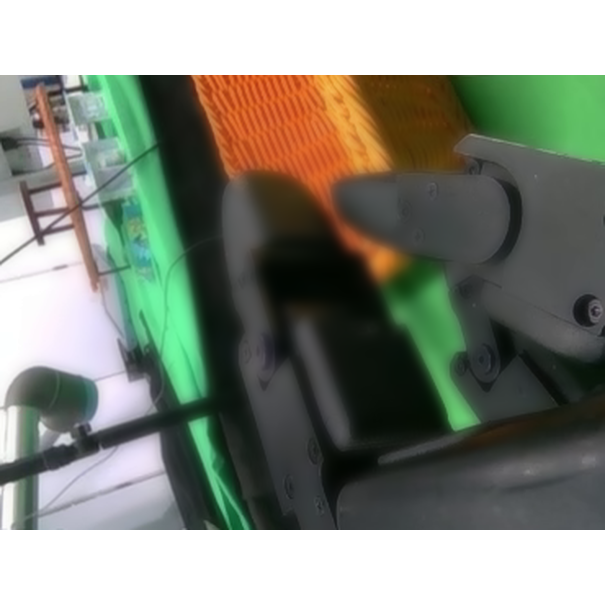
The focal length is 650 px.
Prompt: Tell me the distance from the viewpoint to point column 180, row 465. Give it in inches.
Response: 49.8 in

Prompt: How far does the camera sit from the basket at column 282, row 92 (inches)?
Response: 19.2 in

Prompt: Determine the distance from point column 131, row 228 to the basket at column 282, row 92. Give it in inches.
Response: 25.5 in

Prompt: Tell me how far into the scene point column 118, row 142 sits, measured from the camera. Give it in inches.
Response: 41.1 in

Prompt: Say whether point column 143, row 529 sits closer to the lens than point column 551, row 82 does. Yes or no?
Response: no

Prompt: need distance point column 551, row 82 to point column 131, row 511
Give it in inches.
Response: 72.3 in

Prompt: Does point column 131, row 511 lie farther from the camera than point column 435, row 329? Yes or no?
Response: yes

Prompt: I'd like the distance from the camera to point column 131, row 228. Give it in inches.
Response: 42.4 in

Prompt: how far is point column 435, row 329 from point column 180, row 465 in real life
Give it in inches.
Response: 37.1 in

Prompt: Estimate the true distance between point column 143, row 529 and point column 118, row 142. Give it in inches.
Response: 39.9 in

